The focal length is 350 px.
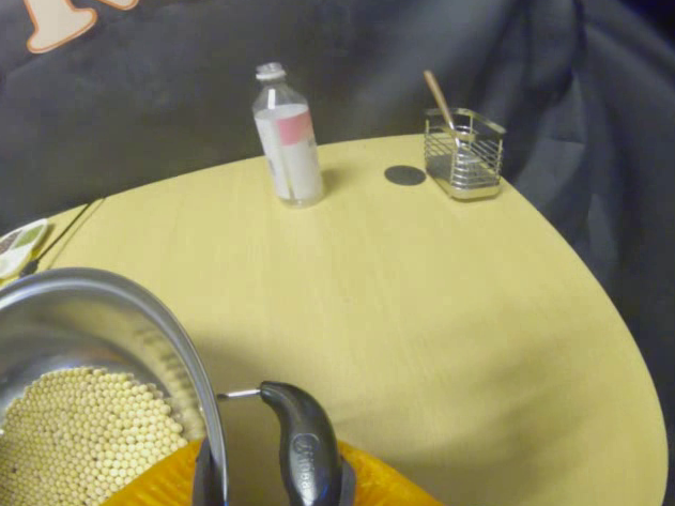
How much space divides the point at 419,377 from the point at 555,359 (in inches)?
4.95

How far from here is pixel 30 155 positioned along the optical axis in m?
0.411

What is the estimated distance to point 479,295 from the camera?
295 mm

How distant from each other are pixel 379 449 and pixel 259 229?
0.295 metres

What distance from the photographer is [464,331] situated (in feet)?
0.879

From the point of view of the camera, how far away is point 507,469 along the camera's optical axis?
0.174 m

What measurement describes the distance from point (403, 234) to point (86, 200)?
572 mm

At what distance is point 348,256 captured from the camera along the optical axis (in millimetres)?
346

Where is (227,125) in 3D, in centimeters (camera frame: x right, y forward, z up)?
(-16.2, 49.1, 23.5)

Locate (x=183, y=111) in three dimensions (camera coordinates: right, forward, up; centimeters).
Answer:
(-22.2, 45.4, 25.9)

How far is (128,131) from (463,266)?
52.9 cm

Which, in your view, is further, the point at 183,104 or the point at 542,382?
the point at 183,104

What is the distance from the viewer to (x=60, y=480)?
120mm

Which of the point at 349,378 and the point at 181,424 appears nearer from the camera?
the point at 181,424

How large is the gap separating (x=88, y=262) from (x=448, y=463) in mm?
494

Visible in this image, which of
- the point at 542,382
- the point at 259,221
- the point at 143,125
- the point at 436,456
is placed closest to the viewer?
the point at 436,456

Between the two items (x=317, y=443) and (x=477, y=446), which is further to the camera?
(x=477, y=446)

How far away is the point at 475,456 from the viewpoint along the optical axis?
18.6 centimetres

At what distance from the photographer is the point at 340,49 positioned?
0.426 metres

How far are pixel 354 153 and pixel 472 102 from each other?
243 mm

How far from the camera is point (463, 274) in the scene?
31.6 cm

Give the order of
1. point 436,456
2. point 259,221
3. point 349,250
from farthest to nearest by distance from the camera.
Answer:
point 259,221, point 349,250, point 436,456

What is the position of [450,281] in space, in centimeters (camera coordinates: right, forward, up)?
(10.8, 31.0, -2.8)
